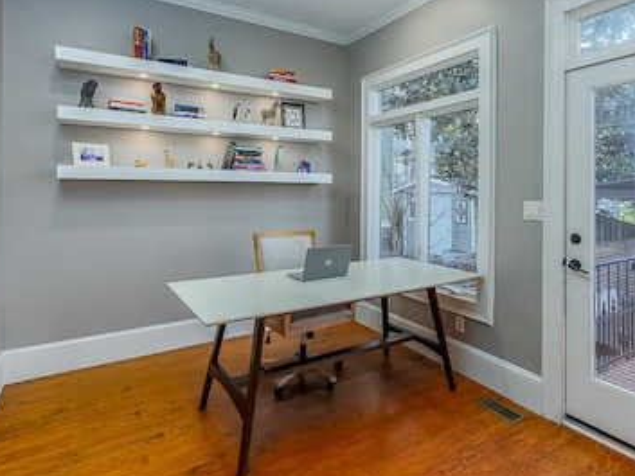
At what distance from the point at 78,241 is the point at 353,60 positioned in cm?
284

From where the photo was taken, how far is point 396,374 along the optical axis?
3.15 meters

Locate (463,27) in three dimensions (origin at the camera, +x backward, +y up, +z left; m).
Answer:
(-2.86, 1.52, -1.06)

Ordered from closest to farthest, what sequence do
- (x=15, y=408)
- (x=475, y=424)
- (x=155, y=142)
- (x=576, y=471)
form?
1. (x=576, y=471)
2. (x=475, y=424)
3. (x=15, y=408)
4. (x=155, y=142)

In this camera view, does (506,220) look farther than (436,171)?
No

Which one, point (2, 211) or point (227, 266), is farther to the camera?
point (227, 266)

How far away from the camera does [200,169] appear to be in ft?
11.9

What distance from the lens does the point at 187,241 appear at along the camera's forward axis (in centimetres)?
379

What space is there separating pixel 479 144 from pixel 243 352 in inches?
96.3

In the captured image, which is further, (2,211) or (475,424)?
(2,211)

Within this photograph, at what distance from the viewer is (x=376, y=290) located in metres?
2.52

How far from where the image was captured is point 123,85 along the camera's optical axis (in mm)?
3462

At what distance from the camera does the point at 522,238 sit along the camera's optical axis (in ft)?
8.41

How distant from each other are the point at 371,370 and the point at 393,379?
8.0 inches

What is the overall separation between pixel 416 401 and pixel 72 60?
10.5 ft

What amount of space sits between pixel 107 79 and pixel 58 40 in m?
0.37

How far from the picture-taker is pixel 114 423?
2.73 metres

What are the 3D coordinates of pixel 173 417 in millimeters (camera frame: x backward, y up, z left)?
(-2750, -1004, 781)

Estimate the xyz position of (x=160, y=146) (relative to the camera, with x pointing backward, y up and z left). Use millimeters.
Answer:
(-3620, 753, 1206)

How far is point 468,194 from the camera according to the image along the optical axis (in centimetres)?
306

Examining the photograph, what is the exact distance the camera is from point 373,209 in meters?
4.11

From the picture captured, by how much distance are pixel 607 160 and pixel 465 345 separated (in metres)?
1.59

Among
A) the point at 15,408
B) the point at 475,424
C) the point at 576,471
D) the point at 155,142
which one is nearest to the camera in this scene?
the point at 576,471
